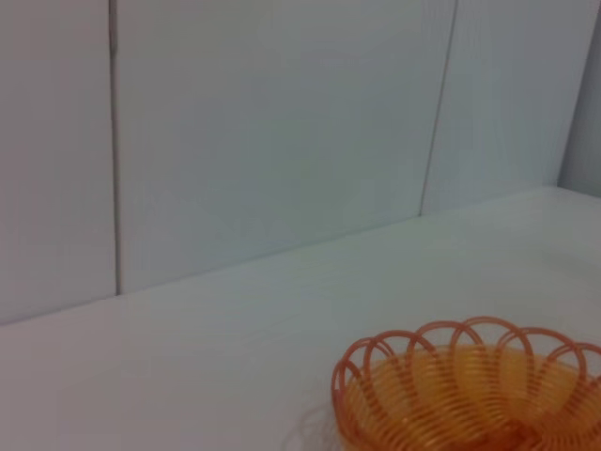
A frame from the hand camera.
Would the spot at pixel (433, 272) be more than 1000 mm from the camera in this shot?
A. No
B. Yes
A. No
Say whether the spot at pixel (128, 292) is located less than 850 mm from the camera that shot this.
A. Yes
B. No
A. Yes
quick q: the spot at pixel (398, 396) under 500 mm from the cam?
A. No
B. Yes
B. Yes
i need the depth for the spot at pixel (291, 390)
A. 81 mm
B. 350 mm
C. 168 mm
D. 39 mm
B. 350 mm
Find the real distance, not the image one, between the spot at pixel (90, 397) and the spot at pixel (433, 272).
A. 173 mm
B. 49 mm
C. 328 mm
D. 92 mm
C. 328 mm
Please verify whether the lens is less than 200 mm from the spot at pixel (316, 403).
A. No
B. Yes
A. No
